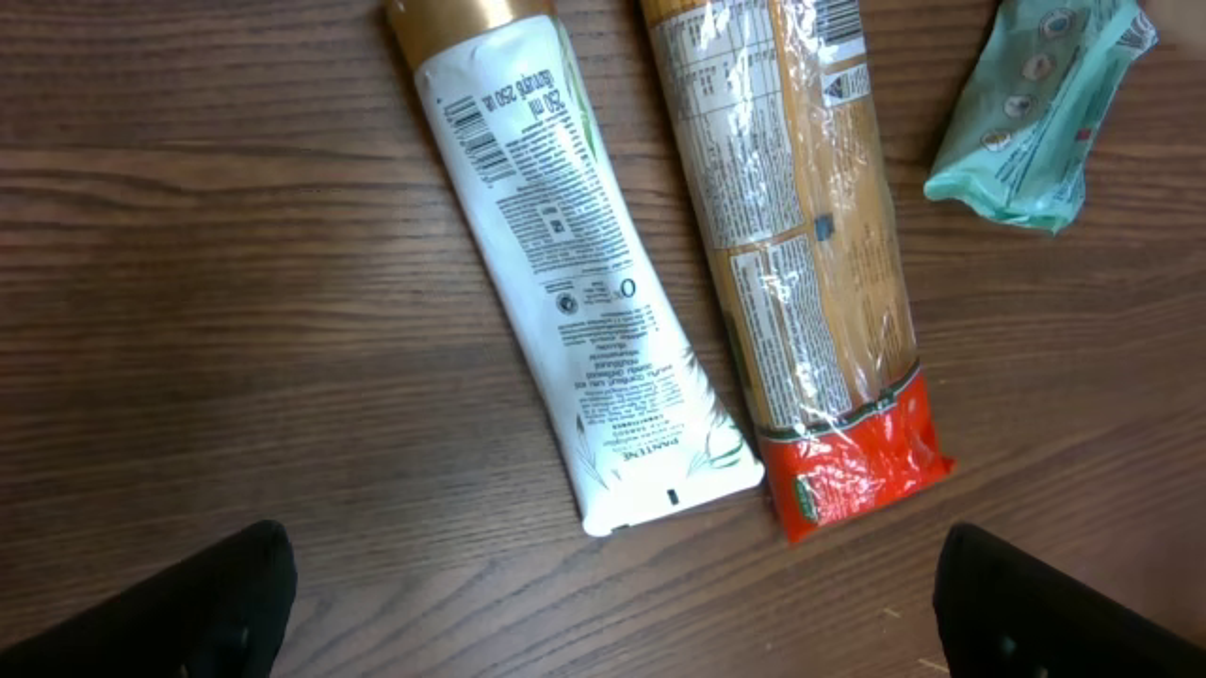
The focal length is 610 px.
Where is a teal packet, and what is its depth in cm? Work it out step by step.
Pixel: (1065, 44)
Edges: (973, 74), (1098, 129)
Apparent size = √((1098 − 973)² + (129 − 74)²) = 137 px
Physical size ≈ 5.7 cm
Distance = focal length × physical size / apparent size = 610 × 5.7 / 137 = 25.4 cm
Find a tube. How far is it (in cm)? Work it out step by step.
Pixel: (654, 451)
Edges: (491, 274), (630, 221)
Apparent size = √((630 − 491)² + (274 − 221)²) = 149 px
Physical size ≈ 5.2 cm
Distance = focal length × physical size / apparent size = 610 × 5.2 / 149 = 21.3 cm
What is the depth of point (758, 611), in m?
0.30
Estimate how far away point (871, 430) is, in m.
0.26
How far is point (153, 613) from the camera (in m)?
0.07
